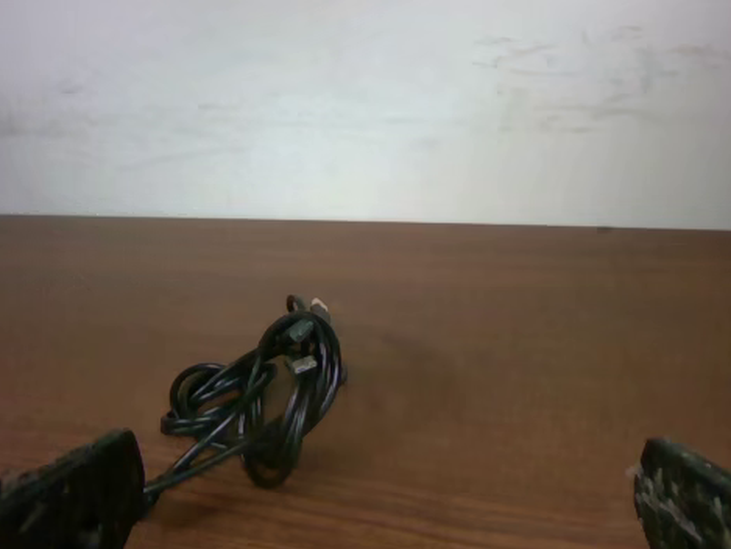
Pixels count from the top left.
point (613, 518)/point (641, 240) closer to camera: point (613, 518)
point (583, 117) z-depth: 0.535 m
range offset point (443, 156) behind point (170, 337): 0.136 m
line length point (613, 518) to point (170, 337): 0.367 m
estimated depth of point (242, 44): 0.583 m
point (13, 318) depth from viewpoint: 0.505 m
